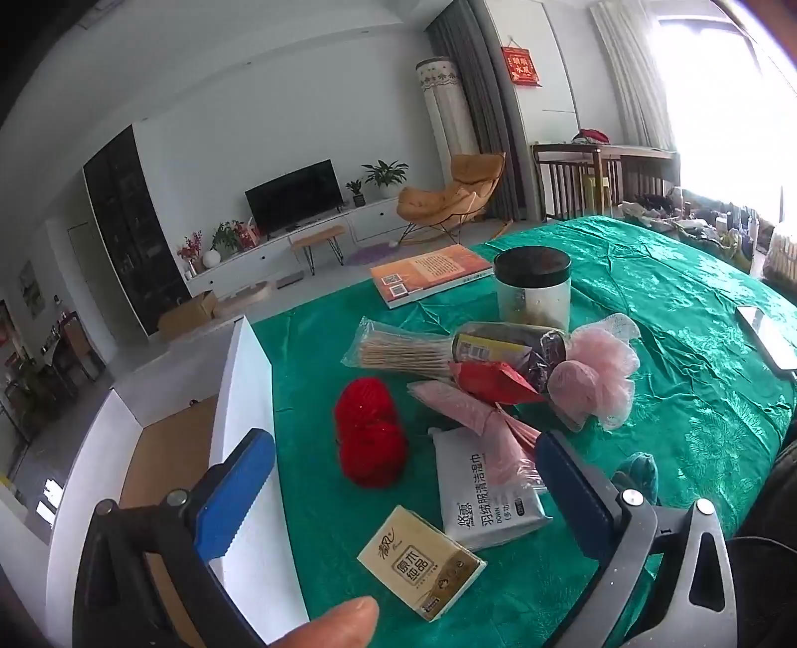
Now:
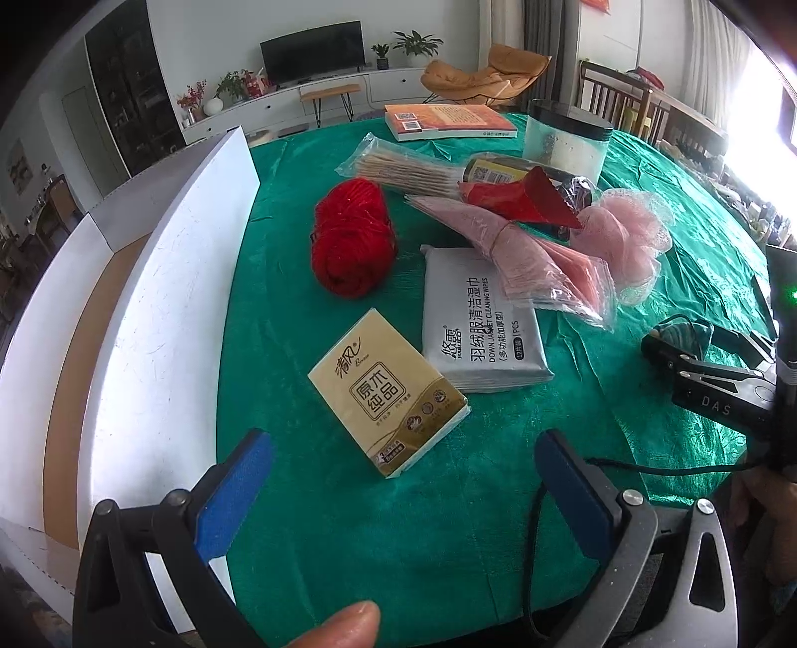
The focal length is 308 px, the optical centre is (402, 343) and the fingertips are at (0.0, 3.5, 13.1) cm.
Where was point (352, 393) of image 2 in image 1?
[393, 569]
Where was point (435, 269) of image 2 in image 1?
[442, 452]
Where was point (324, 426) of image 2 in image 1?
[375, 591]
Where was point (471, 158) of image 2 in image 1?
[455, 330]
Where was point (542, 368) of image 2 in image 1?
[541, 517]
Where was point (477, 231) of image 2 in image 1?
[469, 421]
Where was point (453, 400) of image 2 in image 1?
[469, 564]
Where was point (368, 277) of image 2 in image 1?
[390, 473]
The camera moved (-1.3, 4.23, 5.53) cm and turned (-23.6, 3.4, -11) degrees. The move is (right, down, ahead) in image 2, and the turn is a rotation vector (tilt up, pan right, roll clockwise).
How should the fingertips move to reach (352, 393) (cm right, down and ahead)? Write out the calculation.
In image 1: (393, 569)
Lens distortion: too large to triangulate
Depth ≈ 15.6 cm
Right of the camera = (x - centre x) * depth / focal length = (352 - 402) * 15.6 / 308 = -2.5 cm
Down from the camera = (y - centre y) * depth / focal length = (393 - 343) * 15.6 / 308 = 2.5 cm
Offset = (right, down, depth) - fingertips = (-2.5, 2.5, 15.6) - (0.0, 3.5, 13.1) = (-2.5, -1.0, 2.5) cm
Would closing now pinch that exact spot? no
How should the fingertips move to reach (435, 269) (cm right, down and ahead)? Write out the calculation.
In image 1: (442, 452)
Lens distortion: too large to triangulate
Depth ≈ 21.4 cm
Right of the camera ≈ 2.3 cm
Down from the camera ≈ -5.3 cm
Offset = (right, down, depth) - fingertips = (2.3, -5.3, 21.4) - (0.0, 3.5, 13.1) = (2.3, -8.8, 8.3) cm
Would closing now pinch that exact spot? no
